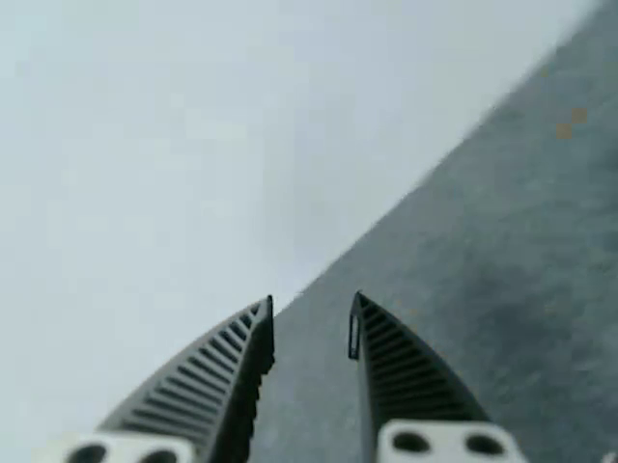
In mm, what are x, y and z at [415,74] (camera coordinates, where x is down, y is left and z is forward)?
(-174, -118, 481)

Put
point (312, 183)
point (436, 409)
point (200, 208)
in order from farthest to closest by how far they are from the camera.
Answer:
point (312, 183), point (200, 208), point (436, 409)

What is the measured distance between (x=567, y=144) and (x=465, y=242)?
147 mm

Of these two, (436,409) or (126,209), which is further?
(126,209)

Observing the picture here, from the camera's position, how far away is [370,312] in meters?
0.12

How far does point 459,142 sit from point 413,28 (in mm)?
147

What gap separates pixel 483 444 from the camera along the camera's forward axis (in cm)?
7.2

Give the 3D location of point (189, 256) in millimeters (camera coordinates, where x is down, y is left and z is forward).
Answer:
(22, 116, 428)

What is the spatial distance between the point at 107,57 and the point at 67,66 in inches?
1.13

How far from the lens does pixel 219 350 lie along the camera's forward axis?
0.10 m

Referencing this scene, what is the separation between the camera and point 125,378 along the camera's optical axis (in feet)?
1.48

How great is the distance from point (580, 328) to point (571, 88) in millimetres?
287

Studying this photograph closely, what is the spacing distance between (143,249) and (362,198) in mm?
246

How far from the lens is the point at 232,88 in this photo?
1.252ft

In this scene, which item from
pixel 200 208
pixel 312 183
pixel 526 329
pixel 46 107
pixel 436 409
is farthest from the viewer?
pixel 312 183

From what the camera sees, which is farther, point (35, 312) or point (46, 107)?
point (35, 312)

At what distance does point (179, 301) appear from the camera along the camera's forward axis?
444 mm

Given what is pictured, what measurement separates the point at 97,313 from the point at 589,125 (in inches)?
20.54

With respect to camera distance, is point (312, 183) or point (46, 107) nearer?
point (46, 107)

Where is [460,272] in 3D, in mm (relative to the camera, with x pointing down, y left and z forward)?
(39, -149, 428)

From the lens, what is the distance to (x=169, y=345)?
46.1 cm

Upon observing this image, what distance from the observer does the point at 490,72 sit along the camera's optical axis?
540mm

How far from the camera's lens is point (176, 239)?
41.4 cm
